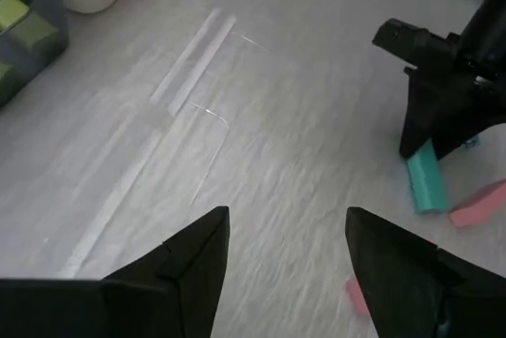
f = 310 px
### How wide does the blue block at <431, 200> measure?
26 millimetres.

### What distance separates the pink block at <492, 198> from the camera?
276 millimetres.

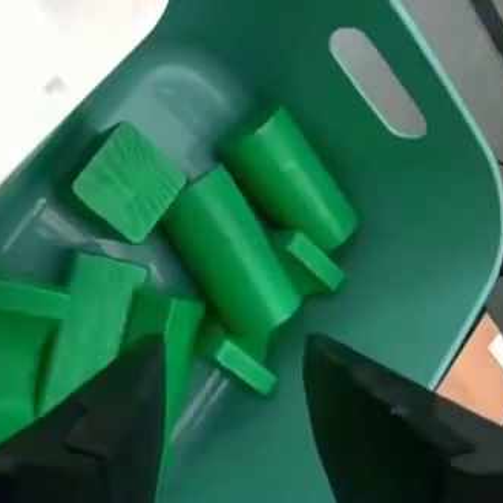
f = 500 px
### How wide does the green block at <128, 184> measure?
32 millimetres.

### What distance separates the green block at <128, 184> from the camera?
172 millimetres.

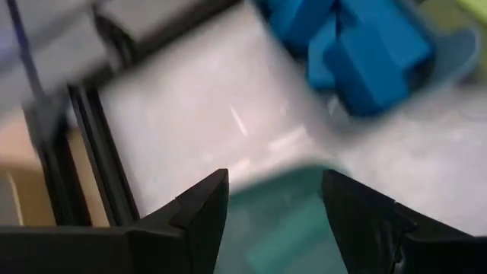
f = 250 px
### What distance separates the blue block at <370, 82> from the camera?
178 millimetres.

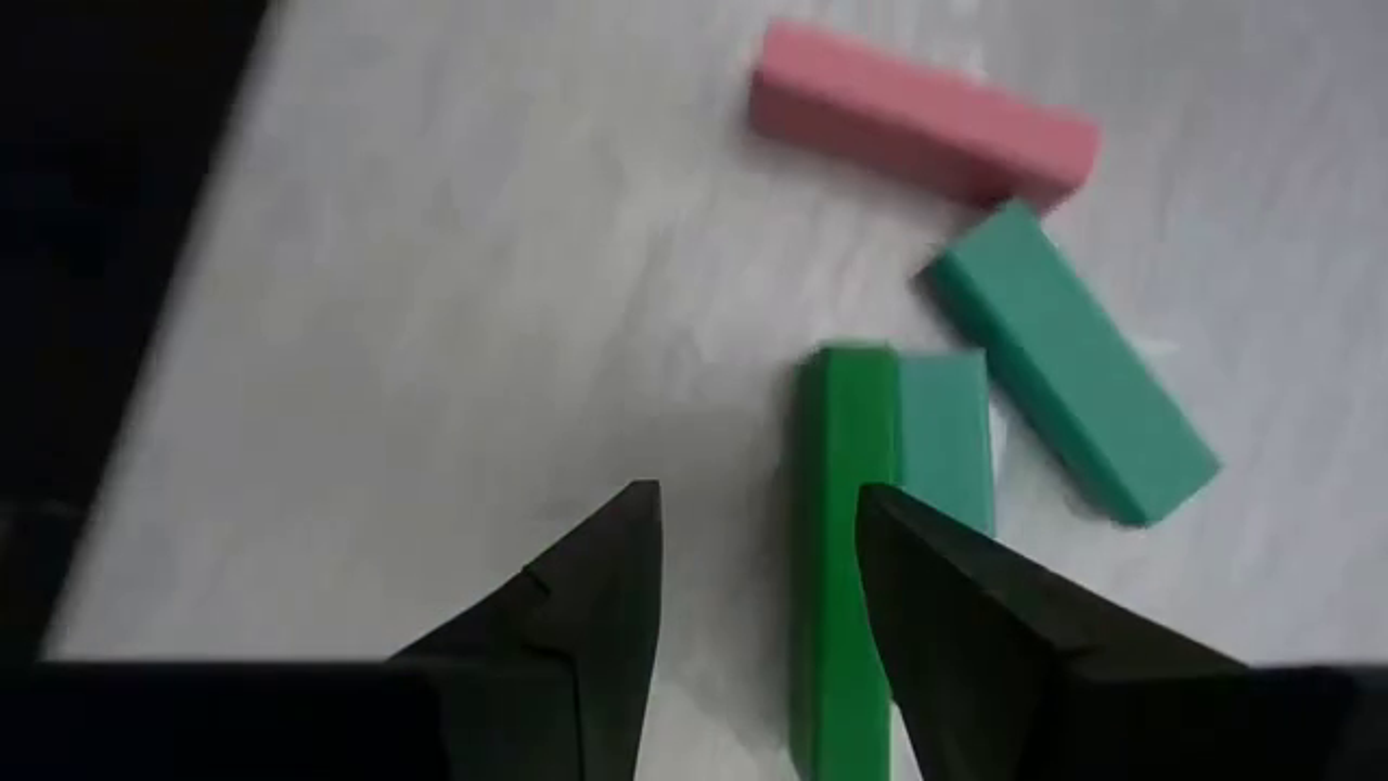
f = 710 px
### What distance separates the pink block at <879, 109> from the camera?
149 millimetres.

